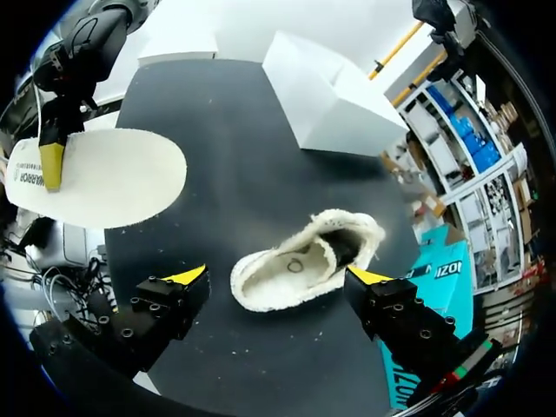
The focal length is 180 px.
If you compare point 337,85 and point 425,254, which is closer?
point 425,254

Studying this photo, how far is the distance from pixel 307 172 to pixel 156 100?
0.358m

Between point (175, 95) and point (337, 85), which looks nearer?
point (175, 95)

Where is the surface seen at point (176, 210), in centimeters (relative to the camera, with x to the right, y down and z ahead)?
(-14.0, 0.6, 22.6)

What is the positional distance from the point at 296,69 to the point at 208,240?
38.3 cm

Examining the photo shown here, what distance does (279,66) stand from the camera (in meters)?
0.383

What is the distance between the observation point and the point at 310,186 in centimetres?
33.3

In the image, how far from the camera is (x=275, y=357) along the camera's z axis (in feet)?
0.636

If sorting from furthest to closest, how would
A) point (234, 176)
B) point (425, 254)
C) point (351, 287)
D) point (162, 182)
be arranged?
1. point (425, 254)
2. point (234, 176)
3. point (162, 182)
4. point (351, 287)

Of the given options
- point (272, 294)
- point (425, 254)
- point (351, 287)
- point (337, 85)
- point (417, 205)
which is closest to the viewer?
point (351, 287)

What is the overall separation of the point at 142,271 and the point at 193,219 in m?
0.103

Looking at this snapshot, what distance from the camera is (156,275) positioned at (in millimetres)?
182

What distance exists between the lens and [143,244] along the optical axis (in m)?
0.190

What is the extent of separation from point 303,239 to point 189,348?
20.6 cm

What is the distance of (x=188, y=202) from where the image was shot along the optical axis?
0.775 ft

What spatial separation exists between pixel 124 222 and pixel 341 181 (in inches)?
14.81

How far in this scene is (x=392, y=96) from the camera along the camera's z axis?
5.111 ft

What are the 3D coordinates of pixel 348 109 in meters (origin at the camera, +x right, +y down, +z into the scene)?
(0.124, -0.170, 0.275)

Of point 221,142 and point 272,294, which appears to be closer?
point 272,294

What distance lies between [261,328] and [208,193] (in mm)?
205

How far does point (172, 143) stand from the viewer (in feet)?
0.405

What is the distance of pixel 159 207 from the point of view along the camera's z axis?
11.8 centimetres

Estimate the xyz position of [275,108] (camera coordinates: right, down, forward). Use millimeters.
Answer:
(-6, -232, 391)
